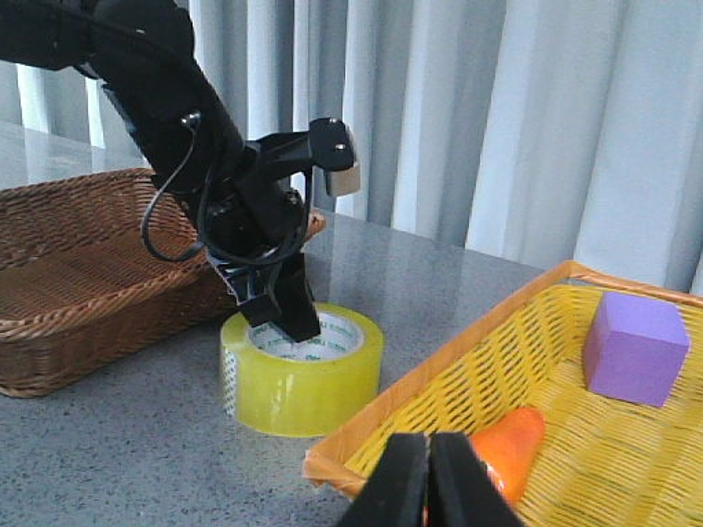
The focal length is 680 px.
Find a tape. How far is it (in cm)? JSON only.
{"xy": [301, 370], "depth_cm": 43.0}
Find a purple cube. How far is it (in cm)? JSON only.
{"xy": [633, 347], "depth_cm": 49.3}
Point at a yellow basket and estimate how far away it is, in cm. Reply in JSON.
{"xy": [405, 413], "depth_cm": 36.1}
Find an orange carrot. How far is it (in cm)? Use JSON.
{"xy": [504, 447], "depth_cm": 38.0}
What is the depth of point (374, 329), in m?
0.493
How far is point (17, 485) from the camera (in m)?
0.370
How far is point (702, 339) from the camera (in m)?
0.557
